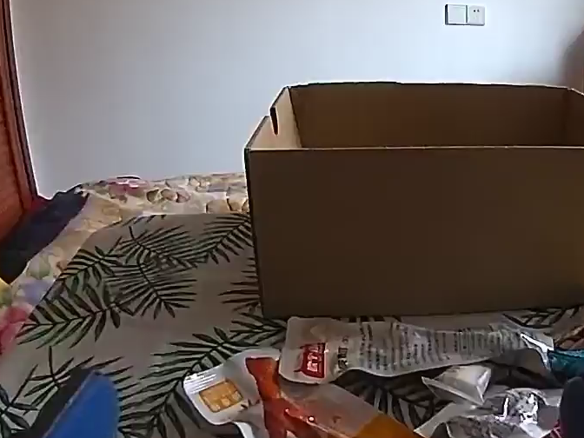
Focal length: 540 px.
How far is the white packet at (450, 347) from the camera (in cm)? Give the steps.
Real span ≈ 16.5 cm
Edge pixels: (280, 351), (550, 346)
Apparent span = √((550 - 280)² + (351 - 346)²) = 270 px
Depth = focal length · real span / apparent span = 540 · 16.5 / 270 = 33.0 cm
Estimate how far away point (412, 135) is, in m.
0.55
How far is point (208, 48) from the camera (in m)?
2.04
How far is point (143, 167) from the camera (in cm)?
221.0
